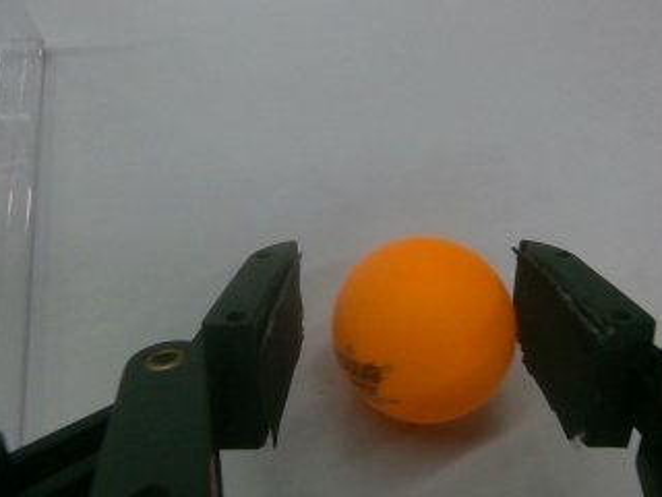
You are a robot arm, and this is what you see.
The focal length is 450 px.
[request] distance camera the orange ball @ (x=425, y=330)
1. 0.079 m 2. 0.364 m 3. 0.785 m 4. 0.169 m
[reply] 1.
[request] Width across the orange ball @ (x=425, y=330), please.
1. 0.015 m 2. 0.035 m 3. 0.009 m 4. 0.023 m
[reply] 2.
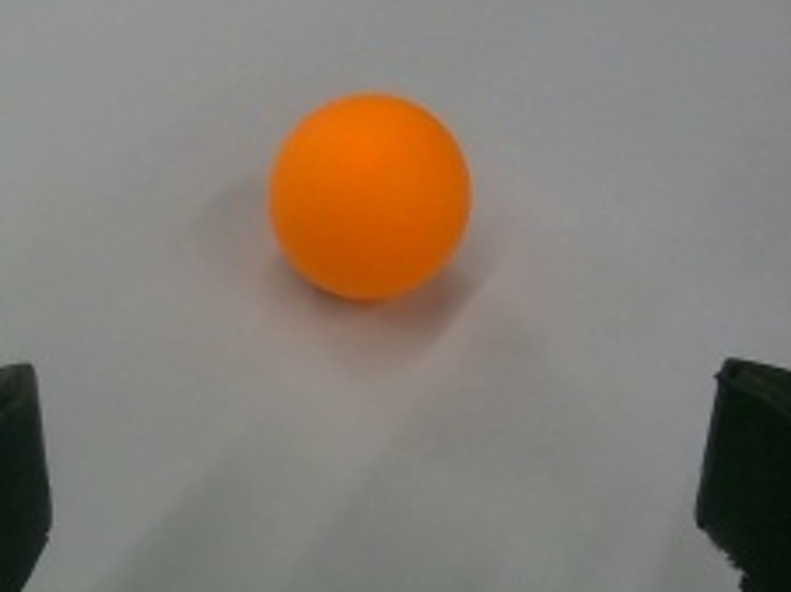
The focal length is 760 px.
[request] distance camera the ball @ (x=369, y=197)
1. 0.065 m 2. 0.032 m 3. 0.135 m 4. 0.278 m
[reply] 3.
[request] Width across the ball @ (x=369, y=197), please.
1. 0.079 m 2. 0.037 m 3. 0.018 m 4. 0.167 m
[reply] 2.
